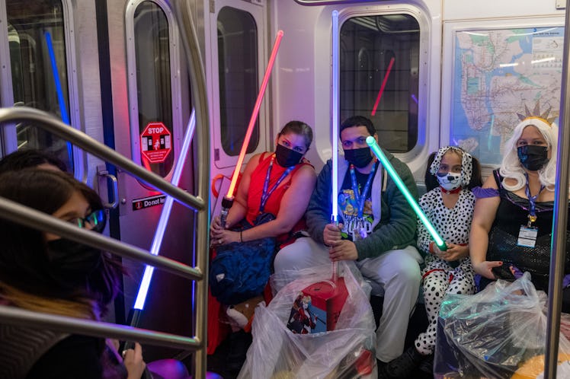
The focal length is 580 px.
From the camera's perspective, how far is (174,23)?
3.52 meters

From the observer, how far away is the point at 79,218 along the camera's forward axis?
1.21 metres

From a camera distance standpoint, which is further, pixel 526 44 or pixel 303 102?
pixel 303 102

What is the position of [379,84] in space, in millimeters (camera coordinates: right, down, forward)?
(700, -773, 4301)

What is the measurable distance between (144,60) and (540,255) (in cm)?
243

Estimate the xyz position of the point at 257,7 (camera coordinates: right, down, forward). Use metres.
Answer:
(-0.21, -1.38, 4.42)

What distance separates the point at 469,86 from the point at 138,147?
7.45ft

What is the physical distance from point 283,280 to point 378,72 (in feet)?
5.64

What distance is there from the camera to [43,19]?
2.73m

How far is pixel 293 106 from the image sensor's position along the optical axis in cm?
455

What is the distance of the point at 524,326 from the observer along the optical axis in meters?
2.66

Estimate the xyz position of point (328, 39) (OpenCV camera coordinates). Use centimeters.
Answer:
(33, -112, 438)

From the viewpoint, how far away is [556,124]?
11.6 ft

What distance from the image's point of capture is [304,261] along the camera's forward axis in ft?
12.3

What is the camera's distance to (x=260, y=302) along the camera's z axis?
3555 mm

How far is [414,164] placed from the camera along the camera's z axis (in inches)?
167

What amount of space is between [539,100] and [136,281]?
2.84 meters

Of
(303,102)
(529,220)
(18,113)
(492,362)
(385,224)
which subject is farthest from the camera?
(303,102)

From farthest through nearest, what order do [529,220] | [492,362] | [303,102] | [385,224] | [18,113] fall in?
[303,102] → [385,224] → [529,220] → [492,362] → [18,113]

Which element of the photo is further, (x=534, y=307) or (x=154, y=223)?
(x=154, y=223)

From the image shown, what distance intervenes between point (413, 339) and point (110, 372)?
2574 millimetres

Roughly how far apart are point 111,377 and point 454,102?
328cm

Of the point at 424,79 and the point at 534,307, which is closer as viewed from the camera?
the point at 534,307
